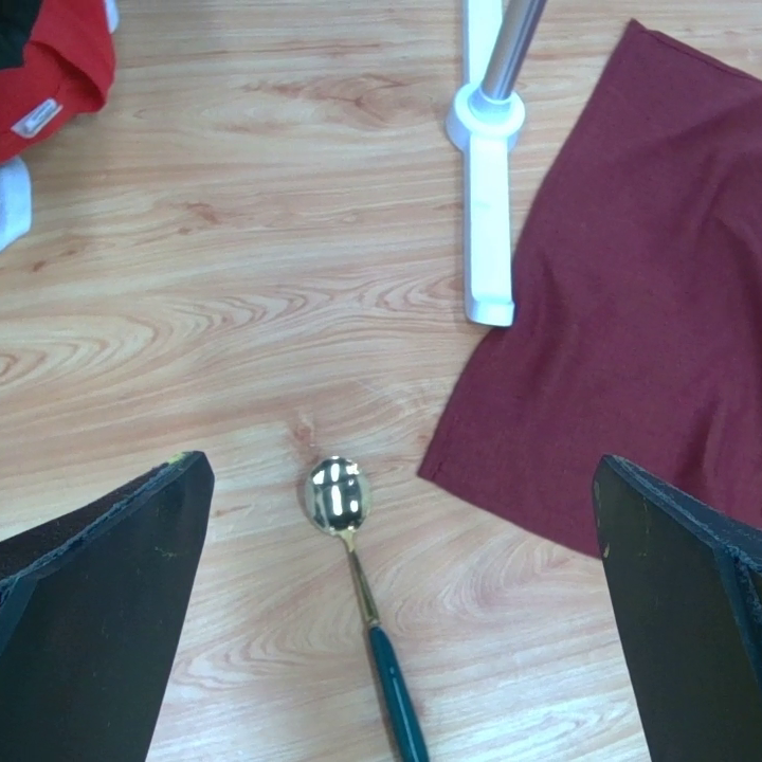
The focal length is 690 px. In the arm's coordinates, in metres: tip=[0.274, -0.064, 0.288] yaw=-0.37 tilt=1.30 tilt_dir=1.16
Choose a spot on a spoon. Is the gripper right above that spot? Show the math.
Spoon: pixel (338, 495)
Spot straight below the gripper: (328, 611)
Gap right in the picture ≈ 0.000 m
Gap up in the picture ≈ 0.062 m
Picture right, in the arm's axes = (cos(yaw), sin(yaw)) = (cos(-0.37), sin(-0.37)) = (0.932, -0.362)
Picture up, in the arm's axes = (-sin(yaw), cos(yaw)) = (0.362, 0.932)
Move = gap right * picture right + gap up * picture up = 0.000 * (0.932, -0.362) + 0.062 * (0.362, 0.932) = (0.022, 0.058) m
New position = tip + move = (0.274, -0.064) + (0.022, 0.058) = (0.296, -0.006) m
Distance to move = sqrt(0.022^2 + 0.058^2) = 0.062 m
Lined up (within 0.02 m)? 0.062 >= 0.02, so no
